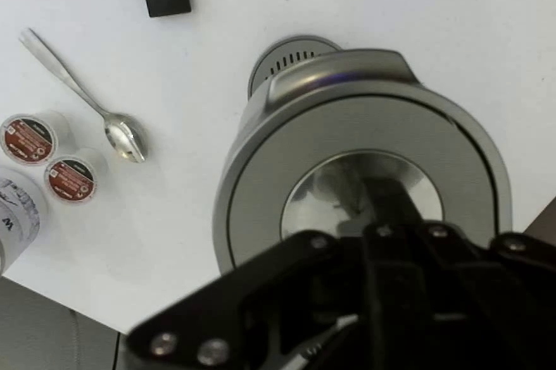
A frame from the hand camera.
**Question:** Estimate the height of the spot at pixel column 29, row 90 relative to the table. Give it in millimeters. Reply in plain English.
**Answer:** Relative to the table, the height of the spot at pixel column 29, row 90 is 0 millimeters.

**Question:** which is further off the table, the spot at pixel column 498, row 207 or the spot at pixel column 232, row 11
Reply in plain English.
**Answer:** The one that's higher is the spot at pixel column 498, row 207.

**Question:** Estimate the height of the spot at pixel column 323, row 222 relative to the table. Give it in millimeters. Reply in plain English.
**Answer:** Relative to the table, the height of the spot at pixel column 323, row 222 is 297 millimeters.

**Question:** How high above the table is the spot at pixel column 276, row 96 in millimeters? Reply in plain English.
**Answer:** Relative to the table, the height of the spot at pixel column 276, row 96 is 289 millimeters.

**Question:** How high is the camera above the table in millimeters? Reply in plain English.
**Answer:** The lens's height over the table is 457 millimeters.

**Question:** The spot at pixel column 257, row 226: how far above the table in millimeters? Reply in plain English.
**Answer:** Measured up from the table, the spot at pixel column 257, row 226 is at 298 millimeters.

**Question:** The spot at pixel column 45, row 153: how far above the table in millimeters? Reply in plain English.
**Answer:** Relative to the table, the height of the spot at pixel column 45, row 153 is 46 millimeters.

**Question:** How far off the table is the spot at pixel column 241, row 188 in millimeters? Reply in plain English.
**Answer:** The spot at pixel column 241, row 188 is 299 millimeters above the table.

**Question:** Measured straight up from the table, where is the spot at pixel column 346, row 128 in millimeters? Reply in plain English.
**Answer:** Measured up from the table, the spot at pixel column 346, row 128 is at 299 millimeters.

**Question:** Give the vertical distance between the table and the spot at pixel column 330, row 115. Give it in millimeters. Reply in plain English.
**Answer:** The spot at pixel column 330, row 115 is 299 millimeters above the table.

